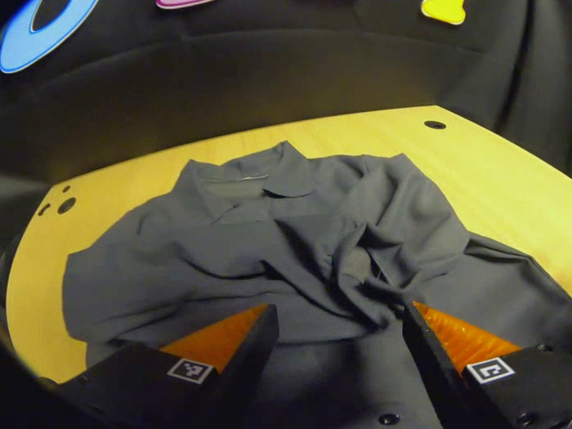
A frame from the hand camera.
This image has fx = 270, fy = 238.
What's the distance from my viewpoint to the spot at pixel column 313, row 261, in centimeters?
It's 19.7 cm away.
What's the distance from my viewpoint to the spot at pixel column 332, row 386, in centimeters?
13.9 cm, roughly.
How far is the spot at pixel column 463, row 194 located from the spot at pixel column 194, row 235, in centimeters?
It's about 34.3 cm.
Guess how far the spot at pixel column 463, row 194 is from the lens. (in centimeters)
It's 30.3 cm away.
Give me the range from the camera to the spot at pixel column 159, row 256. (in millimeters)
About 230 mm.
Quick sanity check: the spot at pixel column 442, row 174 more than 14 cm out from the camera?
Yes.
